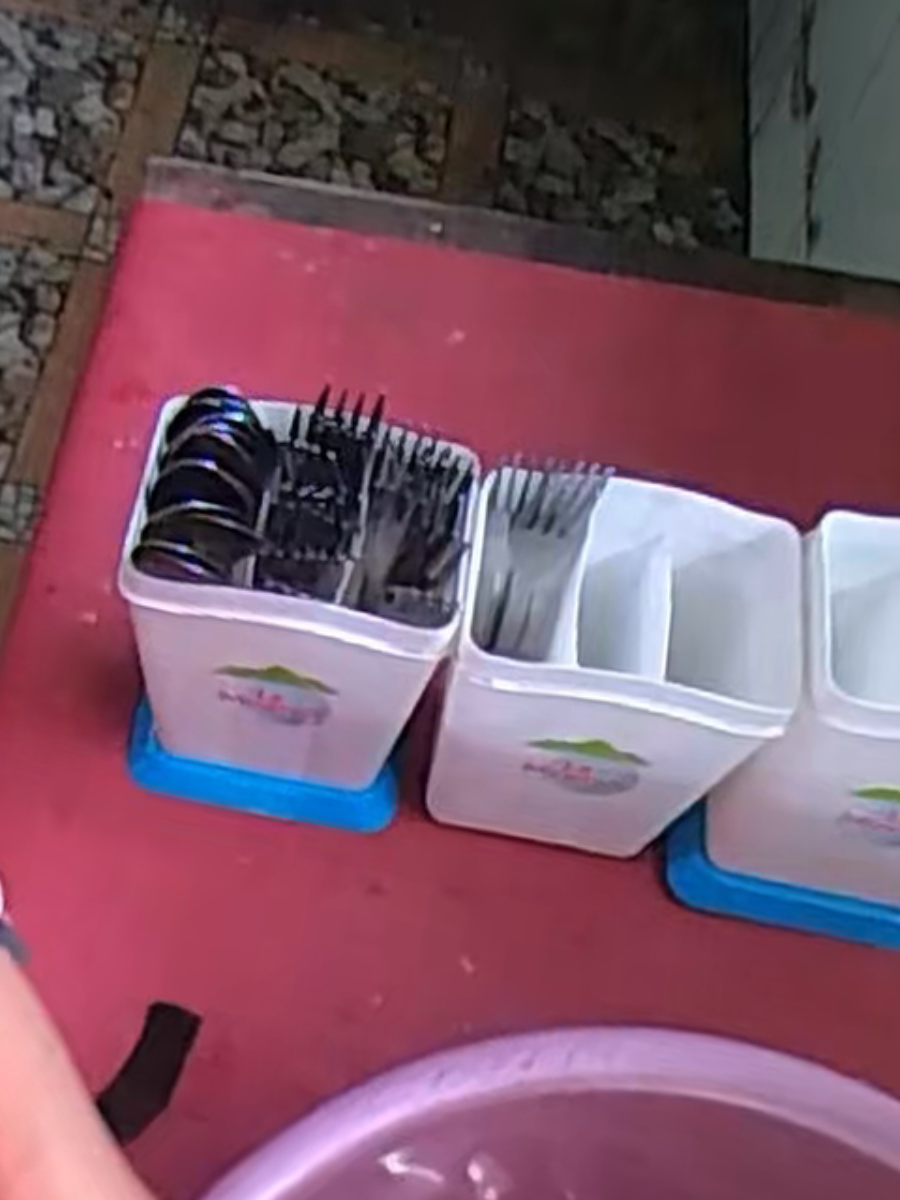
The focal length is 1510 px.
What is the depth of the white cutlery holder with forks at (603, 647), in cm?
61.7
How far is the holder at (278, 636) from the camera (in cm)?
60.9
